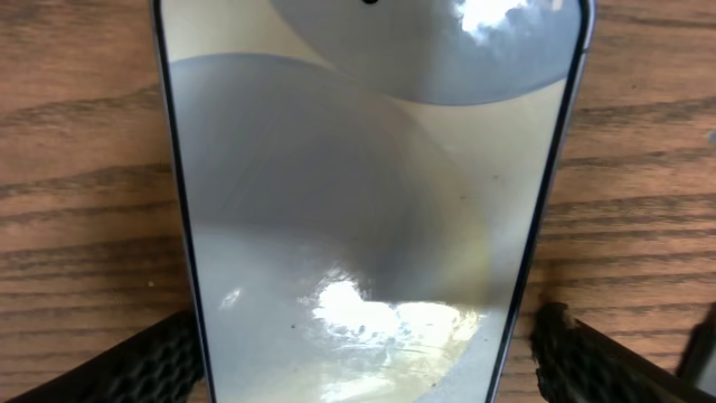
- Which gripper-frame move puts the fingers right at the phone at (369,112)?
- Move the gripper 0.3 cm to the right, 5.7 cm up and 0.1 cm back.
